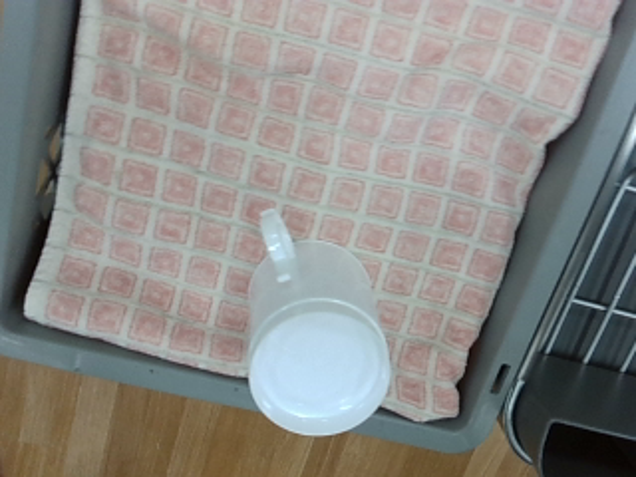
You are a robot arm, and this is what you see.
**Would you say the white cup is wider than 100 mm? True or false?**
False

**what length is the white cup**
104 mm

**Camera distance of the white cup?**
277 mm

